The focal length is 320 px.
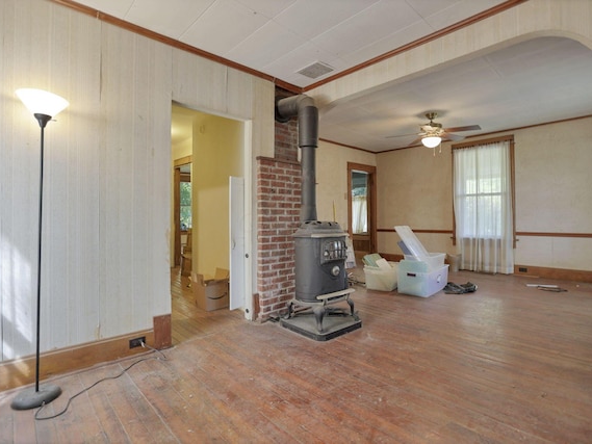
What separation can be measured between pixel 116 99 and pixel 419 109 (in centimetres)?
412

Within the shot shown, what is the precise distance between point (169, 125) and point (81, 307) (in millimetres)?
1655

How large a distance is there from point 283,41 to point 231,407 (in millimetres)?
2962

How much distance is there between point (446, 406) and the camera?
6.24 feet

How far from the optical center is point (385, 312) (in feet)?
12.5

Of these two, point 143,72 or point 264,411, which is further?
point 143,72

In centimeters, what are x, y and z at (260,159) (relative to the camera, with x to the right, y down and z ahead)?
(-38, -68, 350)

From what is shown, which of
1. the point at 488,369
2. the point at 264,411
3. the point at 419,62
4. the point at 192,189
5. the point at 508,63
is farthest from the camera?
the point at 192,189

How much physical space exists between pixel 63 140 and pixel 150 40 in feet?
3.74

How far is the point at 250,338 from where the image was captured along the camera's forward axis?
3037mm

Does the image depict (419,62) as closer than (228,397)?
No

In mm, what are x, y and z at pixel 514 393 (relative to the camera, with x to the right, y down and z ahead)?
(1411, 1108, 2015)

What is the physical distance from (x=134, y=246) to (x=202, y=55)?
1899 millimetres

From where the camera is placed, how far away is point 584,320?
3.35 meters

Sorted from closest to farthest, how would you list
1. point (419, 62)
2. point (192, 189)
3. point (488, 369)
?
point (488, 369), point (419, 62), point (192, 189)

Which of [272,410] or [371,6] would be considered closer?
[272,410]

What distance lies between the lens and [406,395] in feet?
6.64

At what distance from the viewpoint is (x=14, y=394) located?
2.12 meters

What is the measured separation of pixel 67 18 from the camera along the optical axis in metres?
2.41

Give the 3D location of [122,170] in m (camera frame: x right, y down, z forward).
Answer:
(-1.42, -0.43, 2.65)

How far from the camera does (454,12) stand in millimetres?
2479

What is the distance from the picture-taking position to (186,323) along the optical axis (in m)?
3.48

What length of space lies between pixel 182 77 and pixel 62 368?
2.56 meters
